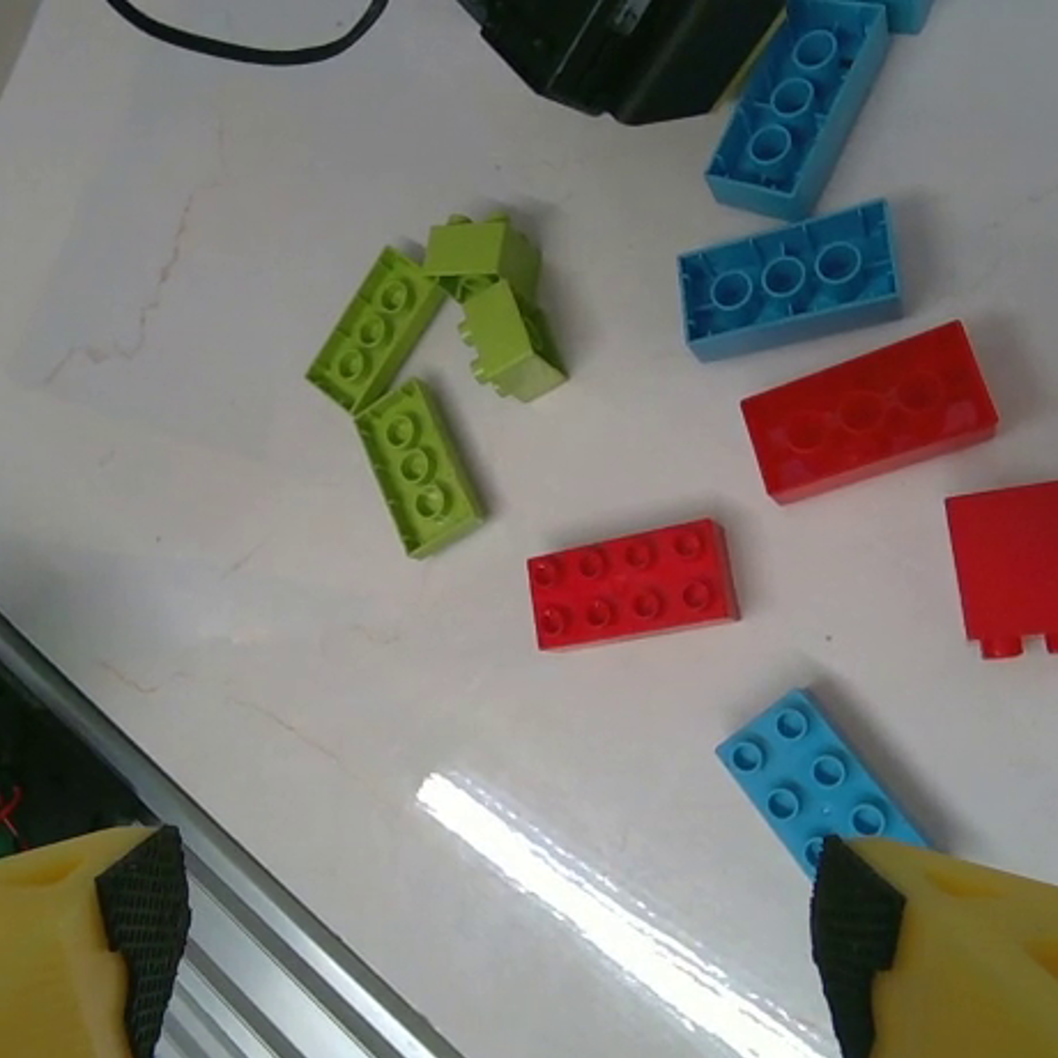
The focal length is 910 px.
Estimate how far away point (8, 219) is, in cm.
50.8
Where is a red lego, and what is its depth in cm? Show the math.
Location: (902, 403)
Edge pixels: (849, 362), (888, 470)
Apparent span = √((888 - 849)² + (470 - 362)²) = 115 px
True span ≈ 3.4 cm
Depth = focal length × true span / apparent span = 910 × 3.4 / 115 = 26.9 cm
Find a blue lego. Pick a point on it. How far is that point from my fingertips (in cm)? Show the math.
Where the fingertips would meet: at (500, 875), depth ≈ 9.4 cm
Blue lego: at (810, 81), depth ≈ 28.3 cm
Ahead = object depth - fingertip depth = 28.3 - 9.4 = 18.9 cm
Right of the fingertips ≈ 10.1 cm
Down from the fingertips ≈ -18.2 cm
Total distance = √(ahead² + right² + down²) = √(18.9² + 10.1² + (-18.2)²) = 28.1 cm
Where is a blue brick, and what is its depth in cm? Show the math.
Location: (796, 769)
Edge pixels: (775, 834), (862, 765)
Apparent span = √((862 - 775)² + (834 - 765)²) = 111 px
True span ≈ 3.1 cm
Depth = focal length × true span / apparent span = 910 × 3.1 / 111 = 25.4 cm
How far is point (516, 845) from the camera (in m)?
0.316
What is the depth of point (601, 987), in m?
0.296
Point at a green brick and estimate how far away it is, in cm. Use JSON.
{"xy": [428, 493], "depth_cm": 34.1}
